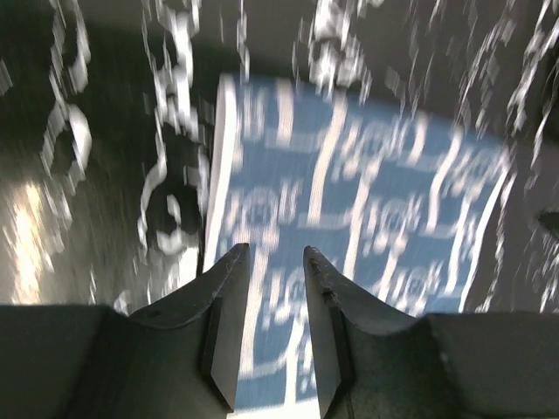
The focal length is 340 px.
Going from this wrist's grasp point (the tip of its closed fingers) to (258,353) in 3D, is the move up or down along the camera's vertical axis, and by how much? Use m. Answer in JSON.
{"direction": "down", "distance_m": 0.083}

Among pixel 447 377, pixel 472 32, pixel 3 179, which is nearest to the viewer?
pixel 447 377

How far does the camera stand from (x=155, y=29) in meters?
0.188

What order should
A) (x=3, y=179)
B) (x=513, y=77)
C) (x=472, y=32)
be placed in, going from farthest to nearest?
(x=513, y=77), (x=472, y=32), (x=3, y=179)

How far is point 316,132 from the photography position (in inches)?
9.36

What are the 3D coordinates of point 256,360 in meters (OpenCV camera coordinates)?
(-0.018, 0.108, 0.248)

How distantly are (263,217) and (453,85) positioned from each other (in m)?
0.200

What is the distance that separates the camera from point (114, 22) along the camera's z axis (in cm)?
18.0

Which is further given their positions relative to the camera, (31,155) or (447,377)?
(31,155)

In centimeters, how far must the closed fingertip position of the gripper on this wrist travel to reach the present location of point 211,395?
8.0

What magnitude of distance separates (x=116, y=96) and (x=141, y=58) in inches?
0.99

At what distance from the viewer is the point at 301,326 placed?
25.7cm

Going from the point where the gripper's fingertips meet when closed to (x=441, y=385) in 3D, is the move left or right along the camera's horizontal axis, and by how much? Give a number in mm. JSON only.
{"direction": "right", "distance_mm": 16}

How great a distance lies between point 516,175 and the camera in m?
0.337

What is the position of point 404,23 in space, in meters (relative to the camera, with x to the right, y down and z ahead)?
(0.093, -0.143, 0.254)

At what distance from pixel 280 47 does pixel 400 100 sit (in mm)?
105

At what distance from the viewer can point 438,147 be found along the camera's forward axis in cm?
28.6

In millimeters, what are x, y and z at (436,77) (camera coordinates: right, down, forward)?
(126, -110, 275)

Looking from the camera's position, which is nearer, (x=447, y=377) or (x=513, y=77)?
(x=447, y=377)

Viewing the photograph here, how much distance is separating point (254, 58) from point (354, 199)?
0.122m

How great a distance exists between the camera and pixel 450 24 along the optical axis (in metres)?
0.272

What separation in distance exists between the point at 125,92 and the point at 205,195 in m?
0.074

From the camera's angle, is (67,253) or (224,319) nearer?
(224,319)

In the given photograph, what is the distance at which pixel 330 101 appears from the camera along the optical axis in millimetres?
239

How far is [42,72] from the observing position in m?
0.171

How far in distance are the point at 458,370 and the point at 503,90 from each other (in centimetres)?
36.0

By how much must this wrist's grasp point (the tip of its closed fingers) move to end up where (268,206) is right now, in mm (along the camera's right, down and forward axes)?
(-6, -24, 82)
